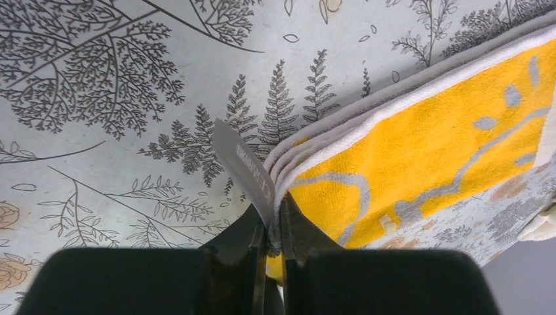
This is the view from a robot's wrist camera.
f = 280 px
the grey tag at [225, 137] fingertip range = 4.5 cm
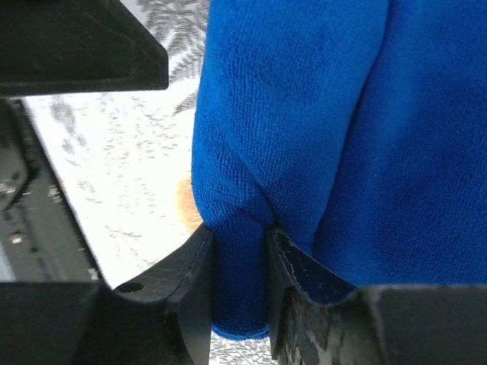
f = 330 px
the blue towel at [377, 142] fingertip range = 6.7 cm
